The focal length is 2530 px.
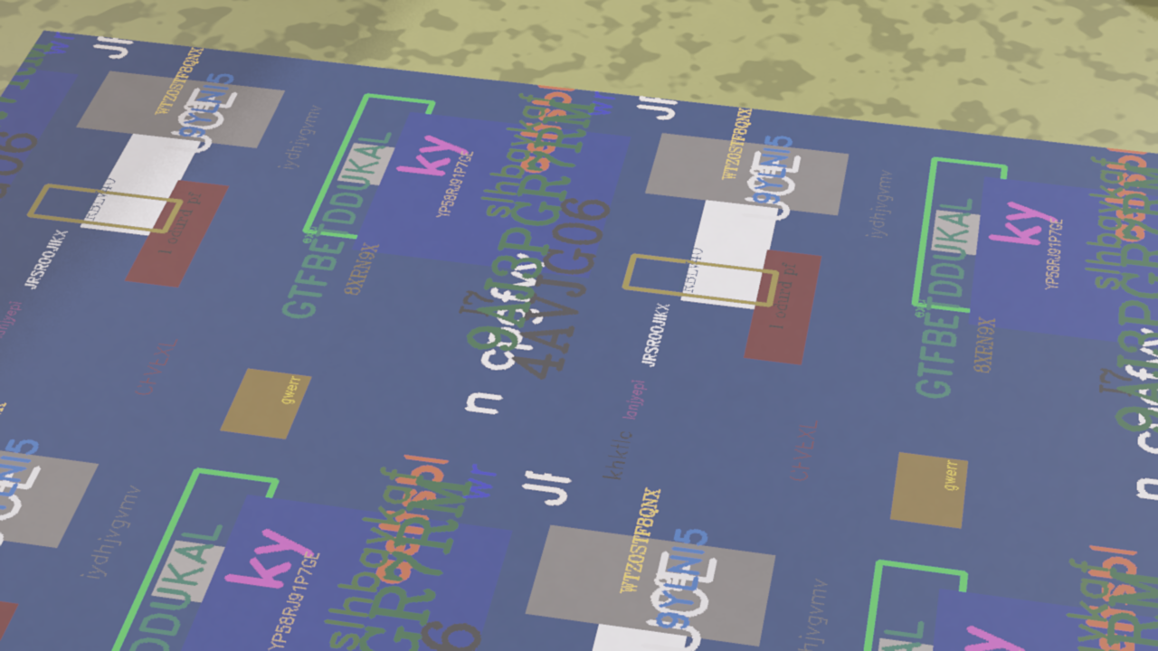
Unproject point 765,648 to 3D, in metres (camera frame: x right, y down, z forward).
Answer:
(0.023, 0.040, 0.310)

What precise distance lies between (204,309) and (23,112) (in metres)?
0.06

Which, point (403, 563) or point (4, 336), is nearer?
point (403, 563)

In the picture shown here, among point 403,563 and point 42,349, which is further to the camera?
point 42,349

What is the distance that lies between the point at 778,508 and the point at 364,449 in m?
0.06

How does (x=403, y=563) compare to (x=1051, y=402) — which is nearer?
(x=403, y=563)

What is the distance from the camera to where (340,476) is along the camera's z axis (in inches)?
13.14

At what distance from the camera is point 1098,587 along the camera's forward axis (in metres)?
0.32

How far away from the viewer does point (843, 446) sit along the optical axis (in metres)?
0.34

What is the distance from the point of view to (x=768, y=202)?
0.38 m

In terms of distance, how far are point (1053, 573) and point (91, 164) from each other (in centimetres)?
16.1

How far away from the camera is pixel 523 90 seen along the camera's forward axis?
1.328ft

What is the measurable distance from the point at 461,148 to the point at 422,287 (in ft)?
0.12

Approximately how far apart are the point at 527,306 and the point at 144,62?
0.09m

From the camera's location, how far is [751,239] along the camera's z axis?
375mm

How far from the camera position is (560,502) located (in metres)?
0.33

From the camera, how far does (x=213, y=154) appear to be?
1.281 feet

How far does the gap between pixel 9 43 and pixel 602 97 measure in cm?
11.3

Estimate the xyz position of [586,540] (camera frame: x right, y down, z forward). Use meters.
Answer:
(0.001, 0.028, 0.325)

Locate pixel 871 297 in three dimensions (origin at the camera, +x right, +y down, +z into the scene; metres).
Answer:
(0.042, -0.004, 0.364)

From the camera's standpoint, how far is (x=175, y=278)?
0.37 m
